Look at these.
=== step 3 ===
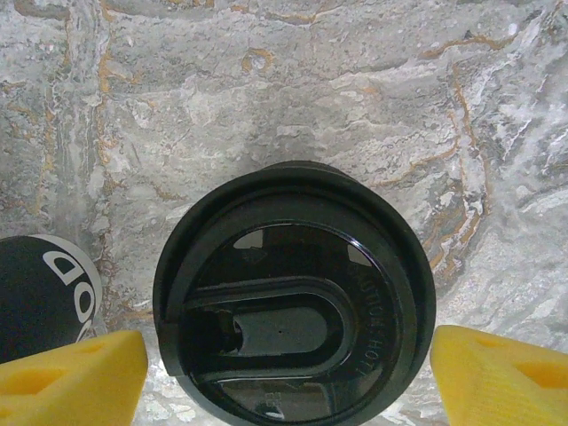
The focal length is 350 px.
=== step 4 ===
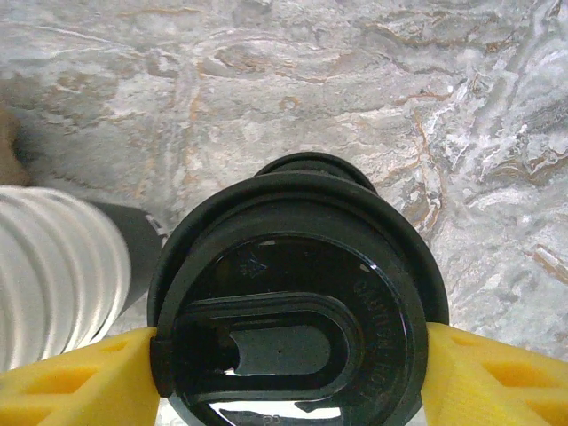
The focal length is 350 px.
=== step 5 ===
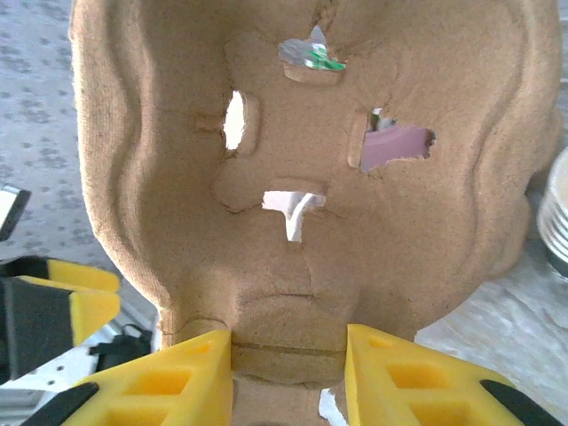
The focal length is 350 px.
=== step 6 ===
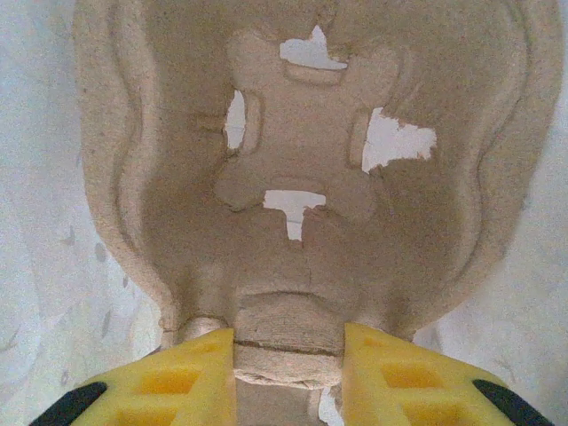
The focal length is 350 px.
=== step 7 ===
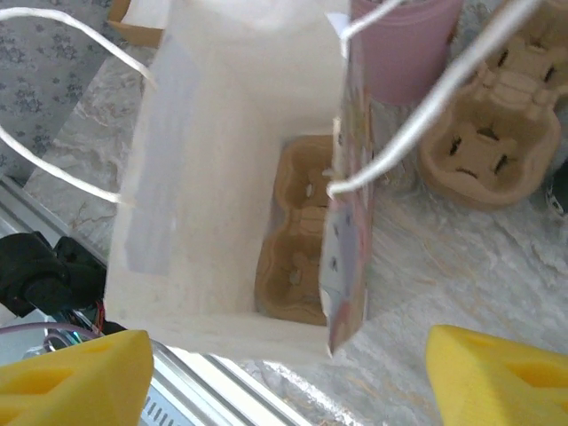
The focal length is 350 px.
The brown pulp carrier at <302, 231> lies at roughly 0.38 m from the camera.
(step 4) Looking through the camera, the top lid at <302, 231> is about 0.08 m away.
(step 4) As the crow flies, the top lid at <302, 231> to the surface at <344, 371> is 0.04 m.
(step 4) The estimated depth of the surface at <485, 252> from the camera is 0.27 m.
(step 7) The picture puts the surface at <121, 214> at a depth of 0.19 m.
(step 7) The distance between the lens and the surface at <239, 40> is 0.26 m.
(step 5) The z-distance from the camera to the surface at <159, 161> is 0.08 m.
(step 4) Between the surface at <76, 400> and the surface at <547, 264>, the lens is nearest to the surface at <76, 400>.
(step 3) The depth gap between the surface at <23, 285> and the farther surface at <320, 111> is 0.03 m.
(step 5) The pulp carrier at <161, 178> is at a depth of 0.08 m.
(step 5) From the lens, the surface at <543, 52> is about 0.07 m away.
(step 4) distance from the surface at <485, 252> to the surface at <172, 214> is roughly 0.25 m
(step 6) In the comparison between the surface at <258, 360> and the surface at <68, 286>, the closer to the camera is the surface at <258, 360>.
